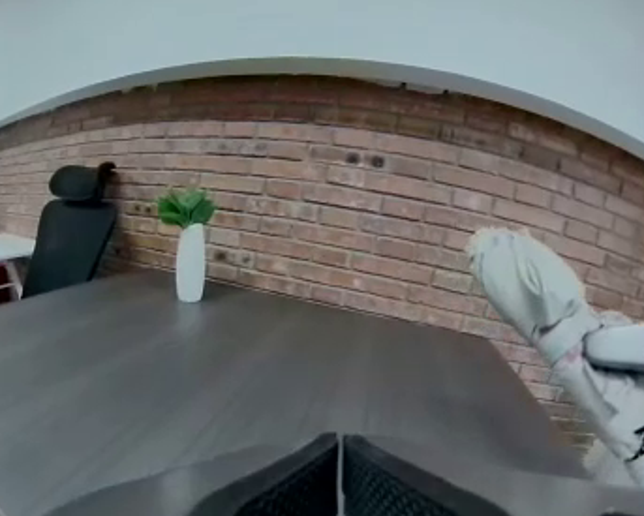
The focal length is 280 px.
How far away from the viewer does the plant at 192,250 sit? Round it. Say it as you would aloud.
Sixty-nine centimetres.
Which one is more in the foreground, point 222,473 or the black office chair at 76,229?
Point 222,473.
How far is point 134,282 from where the picture was taken? Round it. Say it as you would aloud.
Seventy-nine centimetres.
depth from camera for point 318,45
Round it. Say it as you would aloud.
Sixty-six centimetres.
